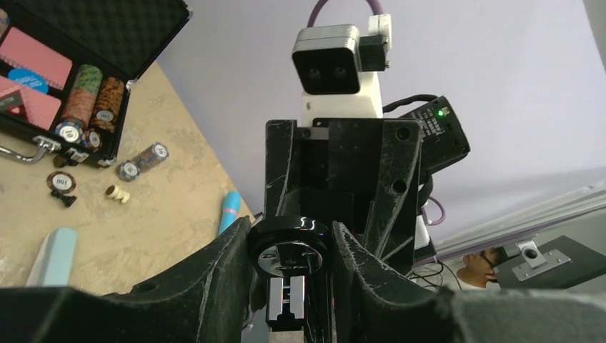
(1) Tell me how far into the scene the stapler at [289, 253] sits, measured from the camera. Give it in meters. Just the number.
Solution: 0.126
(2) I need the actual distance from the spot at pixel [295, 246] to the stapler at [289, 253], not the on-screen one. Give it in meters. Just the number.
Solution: 0.004
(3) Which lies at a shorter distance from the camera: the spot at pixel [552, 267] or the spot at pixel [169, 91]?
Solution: spot at pixel [552, 267]
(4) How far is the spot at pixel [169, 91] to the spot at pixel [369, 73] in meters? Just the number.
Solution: 0.750
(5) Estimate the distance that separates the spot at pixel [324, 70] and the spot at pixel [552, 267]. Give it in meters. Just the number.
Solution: 0.785
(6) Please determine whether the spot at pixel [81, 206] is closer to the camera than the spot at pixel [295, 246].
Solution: no
